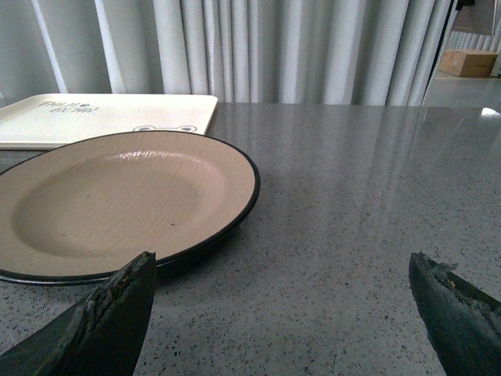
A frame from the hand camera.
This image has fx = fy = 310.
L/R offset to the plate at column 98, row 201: 15.1 cm to the left
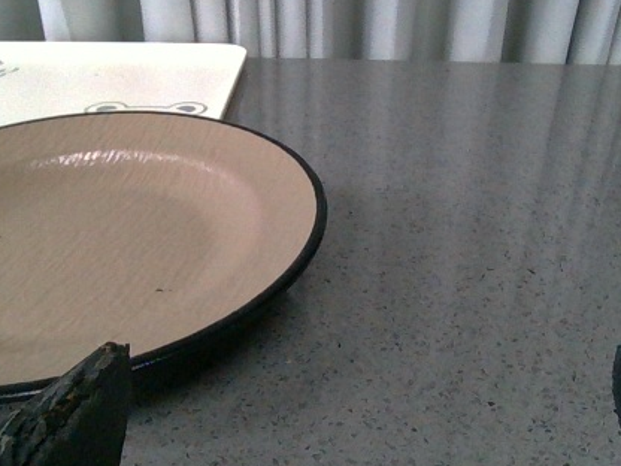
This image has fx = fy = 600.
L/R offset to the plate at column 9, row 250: 15.5 cm to the left
